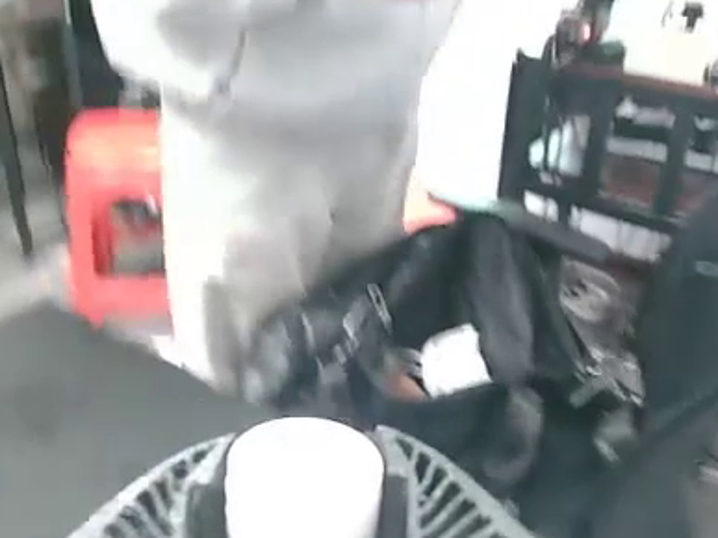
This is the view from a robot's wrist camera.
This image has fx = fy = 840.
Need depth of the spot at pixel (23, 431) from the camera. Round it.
Approximately 24 in

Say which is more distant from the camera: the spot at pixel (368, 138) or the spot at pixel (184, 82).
The spot at pixel (368, 138)

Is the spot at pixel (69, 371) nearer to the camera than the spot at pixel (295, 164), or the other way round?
The spot at pixel (69, 371)

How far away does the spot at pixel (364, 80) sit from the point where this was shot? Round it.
Approximately 29 in

